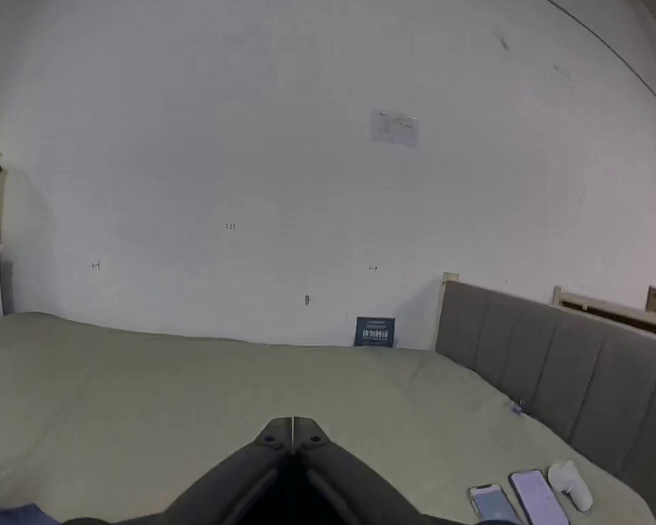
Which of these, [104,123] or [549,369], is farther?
[104,123]

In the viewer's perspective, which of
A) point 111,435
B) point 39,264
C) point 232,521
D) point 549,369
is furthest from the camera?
point 39,264

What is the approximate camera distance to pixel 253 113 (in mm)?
1157

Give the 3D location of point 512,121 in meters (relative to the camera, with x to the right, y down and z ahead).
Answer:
(0.987, -0.758, 1.325)

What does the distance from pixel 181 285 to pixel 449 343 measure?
111.0 centimetres

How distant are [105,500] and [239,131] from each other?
1.27 meters

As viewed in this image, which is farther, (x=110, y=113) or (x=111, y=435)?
(x=110, y=113)

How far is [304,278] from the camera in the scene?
1224 mm

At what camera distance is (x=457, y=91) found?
1.27 meters

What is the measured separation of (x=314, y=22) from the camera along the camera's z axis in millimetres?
1166

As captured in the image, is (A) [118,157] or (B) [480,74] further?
(B) [480,74]

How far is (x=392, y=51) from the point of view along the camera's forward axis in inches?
48.09

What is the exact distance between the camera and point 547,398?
0.57 m

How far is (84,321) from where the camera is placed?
1.08 m

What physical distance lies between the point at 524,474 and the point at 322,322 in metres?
0.94

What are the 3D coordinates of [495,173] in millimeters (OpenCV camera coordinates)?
(829, -446, 1324)

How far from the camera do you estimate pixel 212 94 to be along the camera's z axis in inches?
44.42

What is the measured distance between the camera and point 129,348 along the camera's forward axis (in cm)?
86.5

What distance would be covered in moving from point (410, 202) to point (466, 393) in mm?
808

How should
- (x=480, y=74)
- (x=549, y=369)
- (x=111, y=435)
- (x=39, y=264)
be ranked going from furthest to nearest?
1. (x=480, y=74)
2. (x=39, y=264)
3. (x=549, y=369)
4. (x=111, y=435)

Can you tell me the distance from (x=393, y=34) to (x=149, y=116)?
121.4 centimetres

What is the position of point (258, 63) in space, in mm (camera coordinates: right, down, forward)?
(-284, -898, 1146)

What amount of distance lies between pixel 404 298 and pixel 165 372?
3.215 feet
